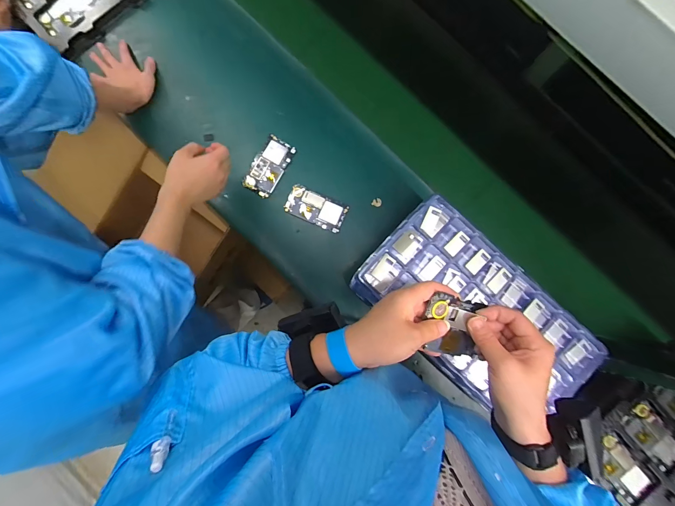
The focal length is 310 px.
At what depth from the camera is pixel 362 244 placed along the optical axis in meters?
0.682

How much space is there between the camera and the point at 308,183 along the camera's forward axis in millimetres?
670

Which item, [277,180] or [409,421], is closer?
[409,421]

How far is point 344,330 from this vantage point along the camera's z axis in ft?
1.000

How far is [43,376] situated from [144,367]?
0.294 ft

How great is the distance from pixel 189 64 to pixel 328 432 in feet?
2.592

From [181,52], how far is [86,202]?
1.630ft

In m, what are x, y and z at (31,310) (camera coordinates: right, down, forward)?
(-0.208, 0.039, 0.211)

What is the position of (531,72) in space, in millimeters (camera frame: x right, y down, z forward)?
(412, -384, 657)

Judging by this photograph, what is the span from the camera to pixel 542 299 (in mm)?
525

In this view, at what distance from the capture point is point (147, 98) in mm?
659

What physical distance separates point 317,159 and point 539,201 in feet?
2.313

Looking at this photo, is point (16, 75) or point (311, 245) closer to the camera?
point (16, 75)

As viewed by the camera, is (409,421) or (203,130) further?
(203,130)

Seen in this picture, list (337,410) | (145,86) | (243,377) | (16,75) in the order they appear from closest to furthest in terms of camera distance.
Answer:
(337,410)
(243,377)
(16,75)
(145,86)

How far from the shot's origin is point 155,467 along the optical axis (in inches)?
8.21

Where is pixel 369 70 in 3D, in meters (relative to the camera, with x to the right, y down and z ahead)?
(0.069, -0.396, 0.673)

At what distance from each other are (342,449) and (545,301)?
0.465 metres

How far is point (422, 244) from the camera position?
0.536 metres

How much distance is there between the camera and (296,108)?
67.0cm

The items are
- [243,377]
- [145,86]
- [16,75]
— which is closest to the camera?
[243,377]

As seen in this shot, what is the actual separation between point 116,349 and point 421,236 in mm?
444

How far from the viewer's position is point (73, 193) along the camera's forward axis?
846mm
